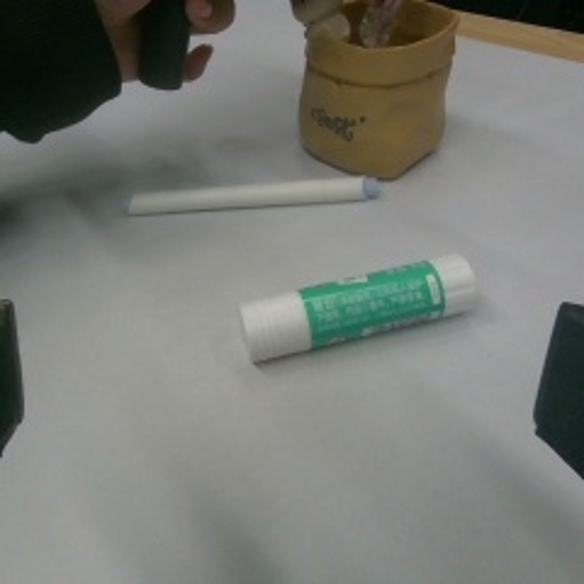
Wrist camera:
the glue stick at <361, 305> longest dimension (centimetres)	9.5
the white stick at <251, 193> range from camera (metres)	0.298
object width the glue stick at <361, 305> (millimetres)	24
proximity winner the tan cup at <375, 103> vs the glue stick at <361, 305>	glue stick
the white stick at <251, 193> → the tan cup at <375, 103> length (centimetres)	8.0
